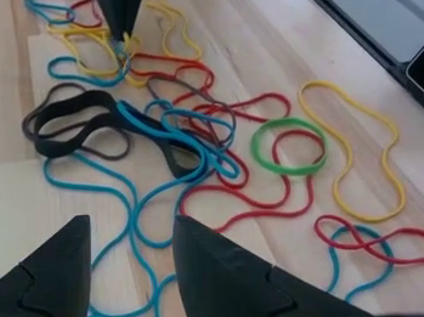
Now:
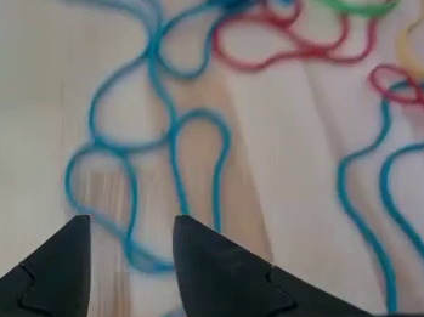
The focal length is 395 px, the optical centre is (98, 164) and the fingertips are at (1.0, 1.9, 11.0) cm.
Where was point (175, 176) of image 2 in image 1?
out of view
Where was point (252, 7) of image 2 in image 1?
[208, 178]
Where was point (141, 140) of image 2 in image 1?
[130, 307]
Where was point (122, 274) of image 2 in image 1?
out of view
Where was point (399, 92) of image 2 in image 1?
[342, 239]
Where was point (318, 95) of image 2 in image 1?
[274, 248]
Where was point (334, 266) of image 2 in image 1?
out of view
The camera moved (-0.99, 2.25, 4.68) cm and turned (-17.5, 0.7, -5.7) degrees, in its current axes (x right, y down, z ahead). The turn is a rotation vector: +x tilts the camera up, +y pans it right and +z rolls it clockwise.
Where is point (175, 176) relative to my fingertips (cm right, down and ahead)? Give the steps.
Match in image 1: out of view, so can't triangulate
Depth by eye ≈ 17.7 cm
Right of the camera = (x - centre x) * depth / focal length = (175 - 98) * 17.7 / 395 = 3.5 cm
Down from the camera = (y - centre y) * depth / focal length = (176 - 164) * 17.7 / 395 = 0.5 cm
From the fingertips = (right, down, depth) - fingertips = (3.5, 0.5, 17.7) - (1.0, 1.9, 11.0) = (2.5, -1.4, 6.7) cm
Is that point where the fingertips would close? no
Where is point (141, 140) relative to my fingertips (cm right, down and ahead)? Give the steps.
Match in image 1: (130, 307)
Lens distortion: small
With the camera's turn undone = (130, 307) rotated by (17.5, -0.7, 5.7) degrees = (116, 183)
Shift in y = 183 - 140 = 43 px
Pixels from centre = 183 - 164 = 19 px
Depth = (focal length * move down - pixels from centre * move ahead) / shift = (395 * 2.25 - 19 * 4.68) / 43 = (888.75 - 88.92) / 43 = 799.83 / 43 = 18.6 cm
Right of the camera = (x - centre x) * depth / focal length = (141 - 98) * 18.6 / 395 = 2.0 cm
Down from the camera = (y - centre y) * depth / focal length = (140 - 164) * 18.6 / 395 = -1.1 cm
From the fingertips = (right, down, depth) - fingertips = (2.0, -1.1, 18.6) - (1.0, 1.9, 11.0) = (1.0, -3.0, 7.6) cm
Is that point where the fingertips would close? no
